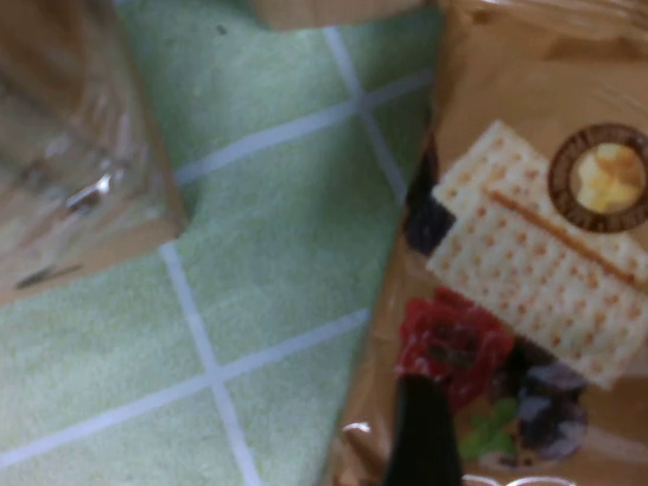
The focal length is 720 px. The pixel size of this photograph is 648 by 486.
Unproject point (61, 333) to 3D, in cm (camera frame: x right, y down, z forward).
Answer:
(-5.6, 1.9, 15.2)

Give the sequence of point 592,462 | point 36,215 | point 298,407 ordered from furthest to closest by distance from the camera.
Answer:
point 298,407 → point 592,462 → point 36,215

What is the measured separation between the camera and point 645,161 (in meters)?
0.133

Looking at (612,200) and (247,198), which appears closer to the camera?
(612,200)

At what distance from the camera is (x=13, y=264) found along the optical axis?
116 mm

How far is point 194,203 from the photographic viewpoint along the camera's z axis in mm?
156

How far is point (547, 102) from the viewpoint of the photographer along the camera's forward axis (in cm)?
13.6

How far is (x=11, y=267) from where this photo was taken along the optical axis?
117mm

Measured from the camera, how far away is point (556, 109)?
136 mm

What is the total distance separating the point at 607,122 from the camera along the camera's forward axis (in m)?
0.134

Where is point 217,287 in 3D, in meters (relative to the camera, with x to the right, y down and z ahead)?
(-0.023, 0.010, 0.153)

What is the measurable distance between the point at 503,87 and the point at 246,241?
61mm

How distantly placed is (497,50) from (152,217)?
73mm

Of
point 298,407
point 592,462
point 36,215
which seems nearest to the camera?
point 36,215

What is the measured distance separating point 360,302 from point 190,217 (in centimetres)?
4.1

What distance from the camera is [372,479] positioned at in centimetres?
13.4

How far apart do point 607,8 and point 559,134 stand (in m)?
0.028

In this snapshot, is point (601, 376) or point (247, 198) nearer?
point (601, 376)

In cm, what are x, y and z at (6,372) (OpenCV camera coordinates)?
(-6.7, 2.7, 15.1)

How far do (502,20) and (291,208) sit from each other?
0.056 m

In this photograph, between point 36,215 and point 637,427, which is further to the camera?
point 637,427

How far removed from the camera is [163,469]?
0.486 feet

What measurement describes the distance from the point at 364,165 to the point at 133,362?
0.213 feet
